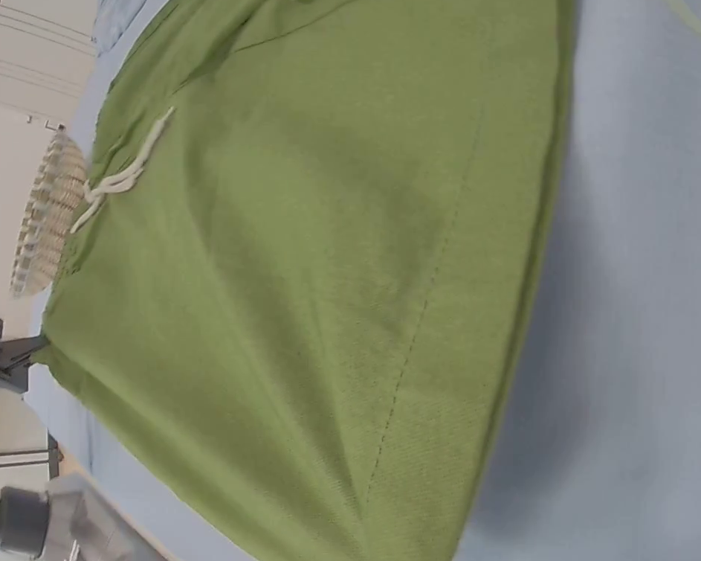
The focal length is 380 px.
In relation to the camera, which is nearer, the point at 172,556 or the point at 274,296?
the point at 274,296

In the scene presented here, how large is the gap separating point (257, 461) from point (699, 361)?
152 mm

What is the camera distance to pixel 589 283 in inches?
3.49

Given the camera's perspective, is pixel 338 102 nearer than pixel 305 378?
No

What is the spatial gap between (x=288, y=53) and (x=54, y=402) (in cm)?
62.0

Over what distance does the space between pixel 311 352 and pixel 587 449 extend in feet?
0.305

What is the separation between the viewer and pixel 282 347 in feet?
0.470

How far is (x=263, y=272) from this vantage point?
0.540 ft

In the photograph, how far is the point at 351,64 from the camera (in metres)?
0.162

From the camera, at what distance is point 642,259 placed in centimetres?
8.2

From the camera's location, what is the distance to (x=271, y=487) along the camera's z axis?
0.130 meters

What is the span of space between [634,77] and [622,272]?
2.26 inches

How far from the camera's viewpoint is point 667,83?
82 millimetres

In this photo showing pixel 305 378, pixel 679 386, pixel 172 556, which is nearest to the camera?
pixel 679 386

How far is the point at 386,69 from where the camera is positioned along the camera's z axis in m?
0.148

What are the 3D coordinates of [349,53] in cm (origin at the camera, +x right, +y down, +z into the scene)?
(-0.2, -10.0, 16.5)

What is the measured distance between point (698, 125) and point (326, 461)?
14.5 centimetres

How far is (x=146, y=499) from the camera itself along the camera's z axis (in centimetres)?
24.5

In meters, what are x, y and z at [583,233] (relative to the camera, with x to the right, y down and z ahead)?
(0.060, -0.015, 0.093)

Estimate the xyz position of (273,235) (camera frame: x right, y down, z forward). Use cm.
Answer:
(-3.2, -1.9, 16.5)

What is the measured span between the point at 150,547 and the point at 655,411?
357 millimetres

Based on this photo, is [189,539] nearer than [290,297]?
No

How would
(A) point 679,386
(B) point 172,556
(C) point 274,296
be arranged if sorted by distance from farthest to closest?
(B) point 172,556, (C) point 274,296, (A) point 679,386
